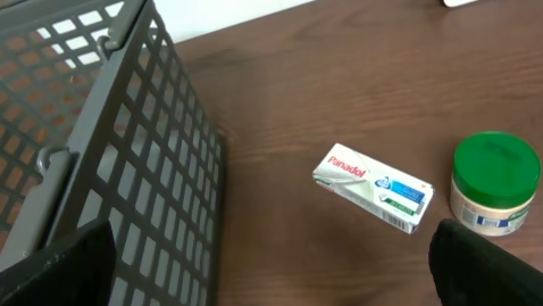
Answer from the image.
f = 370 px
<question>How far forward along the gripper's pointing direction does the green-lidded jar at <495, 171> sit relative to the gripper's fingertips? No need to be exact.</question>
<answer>18 centimetres.</answer>
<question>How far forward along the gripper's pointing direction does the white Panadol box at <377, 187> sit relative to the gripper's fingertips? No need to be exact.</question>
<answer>24 centimetres.</answer>
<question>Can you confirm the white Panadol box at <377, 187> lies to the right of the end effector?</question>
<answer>Yes.</answer>
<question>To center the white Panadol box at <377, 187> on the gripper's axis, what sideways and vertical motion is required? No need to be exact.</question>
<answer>Right by 11 centimetres / down by 17 centimetres.</answer>
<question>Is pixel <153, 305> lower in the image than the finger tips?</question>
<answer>Yes.</answer>
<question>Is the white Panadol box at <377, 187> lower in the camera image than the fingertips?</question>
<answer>No.</answer>
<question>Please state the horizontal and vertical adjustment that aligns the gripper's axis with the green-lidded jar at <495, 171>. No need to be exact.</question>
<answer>Right by 19 centimetres / down by 11 centimetres.</answer>
